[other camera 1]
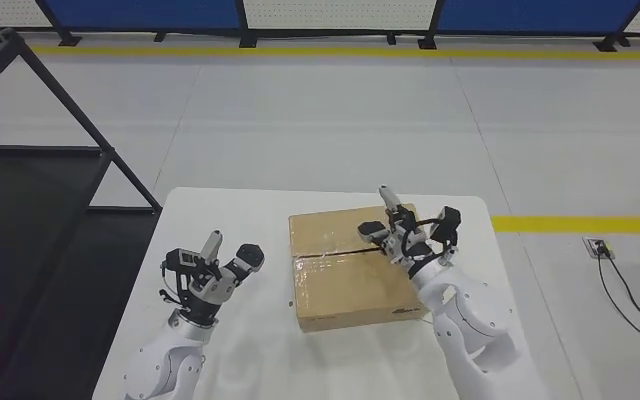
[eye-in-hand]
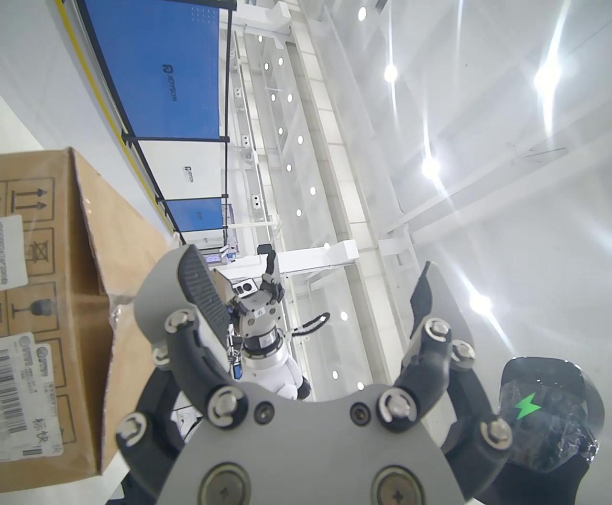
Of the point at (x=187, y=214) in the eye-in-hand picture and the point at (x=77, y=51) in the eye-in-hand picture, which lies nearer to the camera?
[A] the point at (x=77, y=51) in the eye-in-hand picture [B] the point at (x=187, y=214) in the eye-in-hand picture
A
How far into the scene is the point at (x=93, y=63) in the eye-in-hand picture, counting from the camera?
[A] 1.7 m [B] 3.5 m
A
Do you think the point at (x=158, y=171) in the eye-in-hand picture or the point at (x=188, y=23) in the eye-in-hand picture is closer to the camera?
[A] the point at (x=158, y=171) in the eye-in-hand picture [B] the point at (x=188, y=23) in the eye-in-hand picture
B
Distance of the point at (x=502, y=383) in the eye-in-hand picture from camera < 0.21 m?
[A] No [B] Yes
A
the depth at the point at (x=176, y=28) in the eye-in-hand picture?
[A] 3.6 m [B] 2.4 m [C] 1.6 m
C
